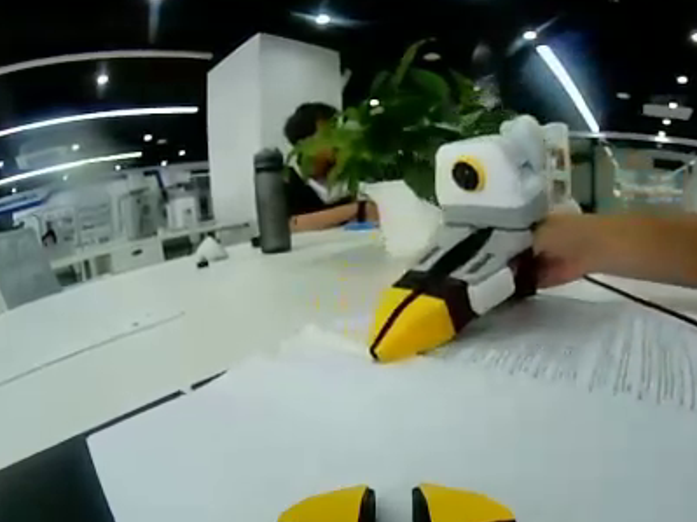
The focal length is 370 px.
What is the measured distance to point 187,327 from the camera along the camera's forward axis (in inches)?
13.07

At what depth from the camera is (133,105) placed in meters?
4.066

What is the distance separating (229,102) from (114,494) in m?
3.846

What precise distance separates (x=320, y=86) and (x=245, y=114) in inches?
33.18

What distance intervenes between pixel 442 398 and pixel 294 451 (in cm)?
7.9

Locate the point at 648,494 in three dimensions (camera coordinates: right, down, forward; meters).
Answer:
(0.106, 0.079, 0.078)

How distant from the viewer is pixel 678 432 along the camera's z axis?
0.103 metres

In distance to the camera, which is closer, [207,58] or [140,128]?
[207,58]

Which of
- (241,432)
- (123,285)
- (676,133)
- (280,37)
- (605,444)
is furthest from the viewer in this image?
(676,133)

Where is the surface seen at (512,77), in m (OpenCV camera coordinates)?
(2.033, -2.486, 4.084)

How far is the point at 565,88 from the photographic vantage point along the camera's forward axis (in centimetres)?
400.5

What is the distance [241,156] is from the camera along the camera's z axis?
10.868 feet

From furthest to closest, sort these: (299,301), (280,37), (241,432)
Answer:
(280,37)
(299,301)
(241,432)

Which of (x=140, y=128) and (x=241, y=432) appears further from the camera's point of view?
(x=140, y=128)

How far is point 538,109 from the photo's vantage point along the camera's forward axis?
14.787 feet

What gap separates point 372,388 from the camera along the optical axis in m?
0.190

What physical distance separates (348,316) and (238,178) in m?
3.348

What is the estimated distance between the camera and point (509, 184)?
0.735 ft

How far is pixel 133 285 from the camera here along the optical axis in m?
0.618

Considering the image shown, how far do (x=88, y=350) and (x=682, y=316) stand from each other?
0.558 meters

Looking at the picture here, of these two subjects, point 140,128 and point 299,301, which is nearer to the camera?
point 299,301

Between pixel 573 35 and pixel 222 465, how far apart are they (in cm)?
446.6

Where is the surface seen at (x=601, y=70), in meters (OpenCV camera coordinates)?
(3.002, -2.546, 3.374)
